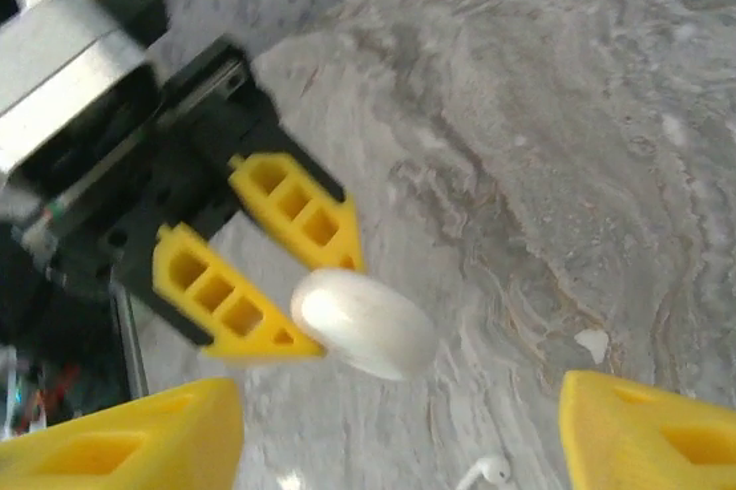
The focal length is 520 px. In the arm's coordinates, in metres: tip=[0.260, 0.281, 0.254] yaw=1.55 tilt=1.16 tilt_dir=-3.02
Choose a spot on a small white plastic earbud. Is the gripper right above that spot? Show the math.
Small white plastic earbud: pixel (492, 468)
Where the gripper would land: below the image
Error right in the image ≈ -0.023 m
Error up in the image ≈ 0.040 m
Image right, in the arm's axes = (cos(yaw), sin(yaw)) = (cos(1.55), sin(1.55)) = (0.021, 1.000)
Image up, in the arm's axes = (-sin(yaw), cos(yaw)) = (-1.000, 0.021)
Move = error right · image right + error up · image up = -0.023 · (0.021, 1.000) + 0.040 · (-1.000, 0.021) = (-0.040, -0.022) m
Goal = tip + move = (0.260, 0.281) + (-0.040, -0.022) = (0.220, 0.259) m
Length of the move = √((-0.040)² + (-0.022)²) = 0.046 m
Lined up (within 0.02 m)? 0.046 ≥ 0.02, so no
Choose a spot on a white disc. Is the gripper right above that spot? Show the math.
White disc: pixel (362, 319)
Where the gripper would land: below the image
Error right in the image ≈ -0.021 m
Error up in the image ≈ 0.036 m
Image right, in the arm's axes = (cos(yaw), sin(yaw)) = (cos(1.55), sin(1.55)) = (0.021, 1.000)
Image up, in the arm's axes = (-sin(yaw), cos(yaw)) = (-1.000, 0.021)
Move = error right · image right + error up · image up = -0.021 · (0.021, 1.000) + 0.036 · (-1.000, 0.021) = (-0.036, -0.020) m
Goal = tip + move = (0.260, 0.281) + (-0.036, -0.020) = (0.224, 0.261) m
Length of the move = √((-0.036)² + (-0.020)²) = 0.041 m
Lined up (within 0.02 m)? 0.041 ≥ 0.02, so no
